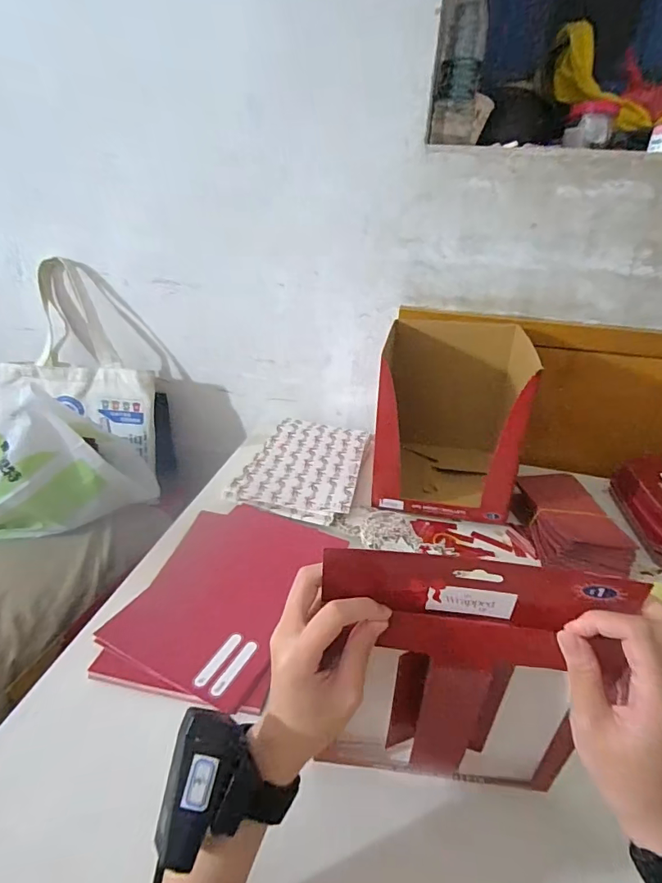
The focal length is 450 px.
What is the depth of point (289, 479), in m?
0.775
